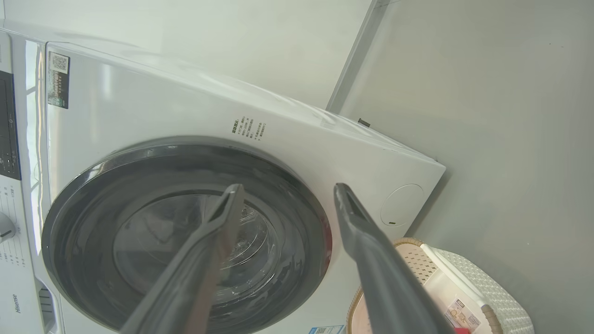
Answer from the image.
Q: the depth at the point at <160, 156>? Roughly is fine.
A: 33 centimetres
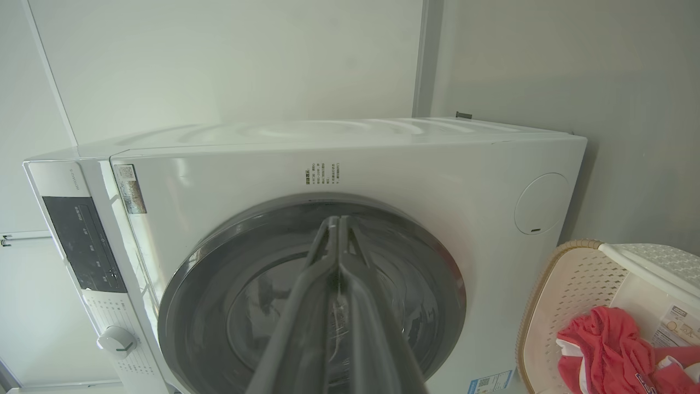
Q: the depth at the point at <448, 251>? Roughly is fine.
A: 43 centimetres
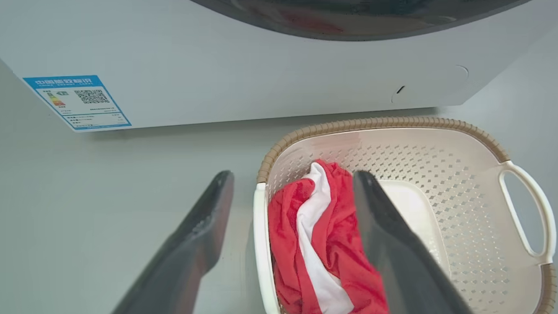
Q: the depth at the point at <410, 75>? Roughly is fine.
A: 38 centimetres
